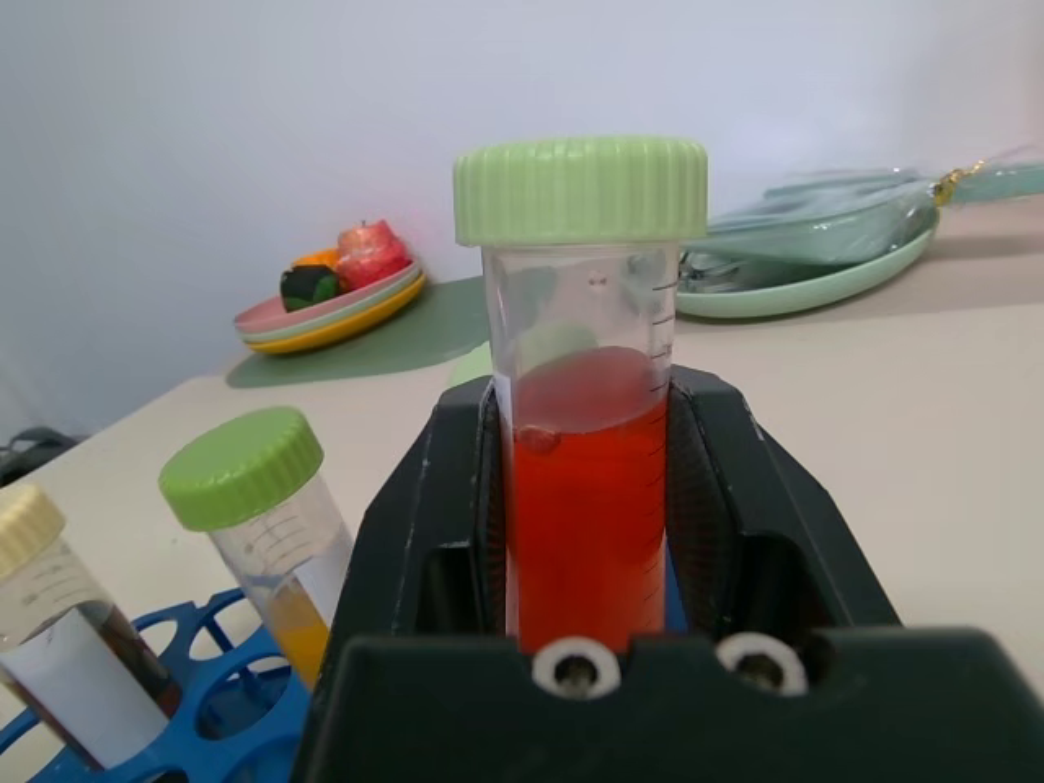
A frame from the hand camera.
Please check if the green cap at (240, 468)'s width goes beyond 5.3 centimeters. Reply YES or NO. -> NO
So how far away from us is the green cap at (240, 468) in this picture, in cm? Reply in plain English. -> Relative to the camera, the green cap at (240, 468) sits at a depth of 13.2 centimeters.
